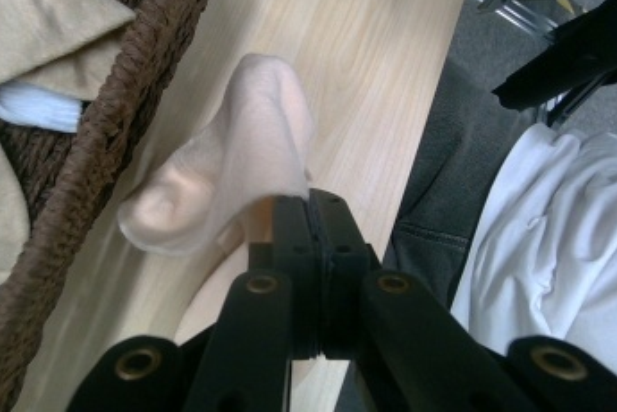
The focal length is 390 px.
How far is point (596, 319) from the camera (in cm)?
27.0
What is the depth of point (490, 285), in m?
0.320
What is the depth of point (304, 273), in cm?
8.1
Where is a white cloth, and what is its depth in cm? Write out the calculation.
Pixel: (27, 104)
Edge pixels: (19, 123), (30, 84)
Size in the image = sqrt((30 - 19)^2 + (123 - 84)^2) = 41 px
Physical size: about 2.0 cm
Depth = focal length * physical size / size in the image = 390 * 2.0 / 41 = 19.0 cm
